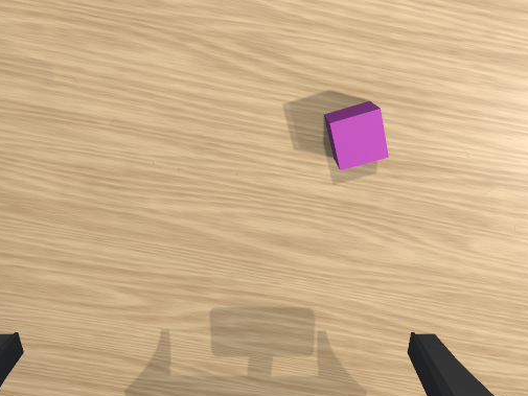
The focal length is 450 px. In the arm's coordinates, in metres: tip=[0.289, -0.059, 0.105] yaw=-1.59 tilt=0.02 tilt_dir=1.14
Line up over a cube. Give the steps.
Cube: pixel (357, 135)
Going straight down, the gripper lands at: (243, 151)
Error right in the image ≈ 0.061 m
Error up in the image ≈ 0.015 m
Image right, in the arm's axes = (cos(yaw), sin(yaw)) = (cos(-1.59), sin(-1.59)) = (-0.019, -1.000)
Image up, in the arm's axes = (-sin(yaw), cos(yaw)) = (1.000, -0.019)
Move = error right * image right + error up * image up = 0.061 * (-0.019, -1.000) + 0.015 * (1.000, -0.019) = (0.014, -0.061) m
New position = tip + move = (0.289, -0.059) + (0.014, -0.061) = (0.303, -0.120) m
Length of the move = sqrt(0.014^2 + (-0.061)^2) = 0.063 m
Already lined up (within 0.02 m)? 0.063 >= 0.02, so no
